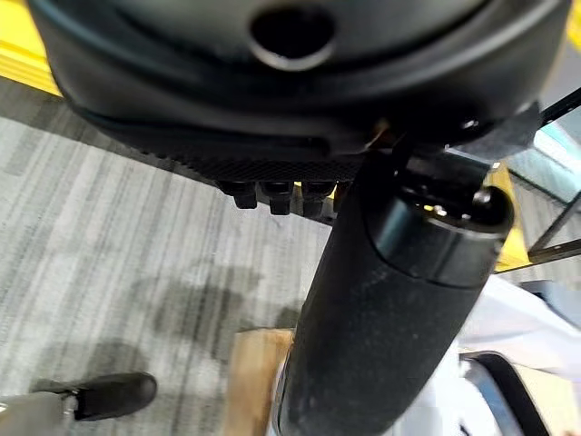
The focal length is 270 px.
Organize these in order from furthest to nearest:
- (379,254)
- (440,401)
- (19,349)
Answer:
(19,349) → (440,401) → (379,254)

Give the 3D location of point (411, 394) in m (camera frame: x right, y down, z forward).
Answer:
(0.027, 0.042, 0.069)

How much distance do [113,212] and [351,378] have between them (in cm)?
60.0

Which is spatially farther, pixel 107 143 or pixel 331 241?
pixel 107 143

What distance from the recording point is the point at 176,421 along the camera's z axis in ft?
1.518

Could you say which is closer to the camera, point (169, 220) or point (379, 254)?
point (379, 254)

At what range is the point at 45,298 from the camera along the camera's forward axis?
0.442 meters

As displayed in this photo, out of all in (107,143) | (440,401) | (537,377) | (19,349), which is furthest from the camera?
(107,143)

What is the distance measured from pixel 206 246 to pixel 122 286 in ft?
0.531

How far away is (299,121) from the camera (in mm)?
50

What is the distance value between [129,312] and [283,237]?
13.25 inches

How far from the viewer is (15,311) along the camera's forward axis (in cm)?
42.1

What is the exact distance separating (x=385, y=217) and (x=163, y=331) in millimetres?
550

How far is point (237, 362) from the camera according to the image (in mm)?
519

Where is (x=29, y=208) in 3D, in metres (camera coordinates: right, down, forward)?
(-0.486, -0.036, 0.471)

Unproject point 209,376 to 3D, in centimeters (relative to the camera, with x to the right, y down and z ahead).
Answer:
(-17.7, 27.2, 50.1)

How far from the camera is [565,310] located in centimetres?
20.9

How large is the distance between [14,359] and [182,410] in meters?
0.267

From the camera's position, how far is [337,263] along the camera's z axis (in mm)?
63

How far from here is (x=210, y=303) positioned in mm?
538

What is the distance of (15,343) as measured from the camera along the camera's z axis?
40.7 centimetres

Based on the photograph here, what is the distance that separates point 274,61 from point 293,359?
0.068 m

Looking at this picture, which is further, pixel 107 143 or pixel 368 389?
pixel 107 143
